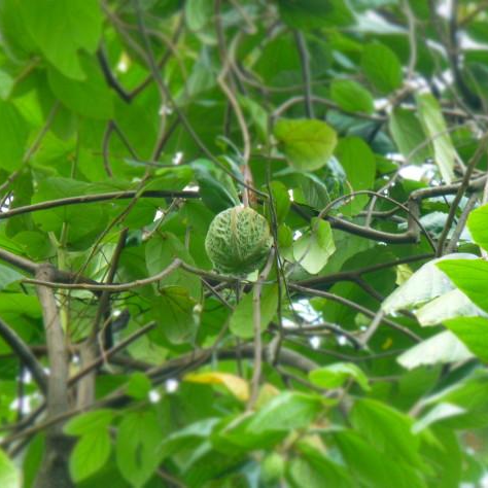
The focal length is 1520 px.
The real-world width of the green fruit is close to 0.08 metres.
The yellowish leaf at <222, 380> has a depth from the camera of 1.78 metres.
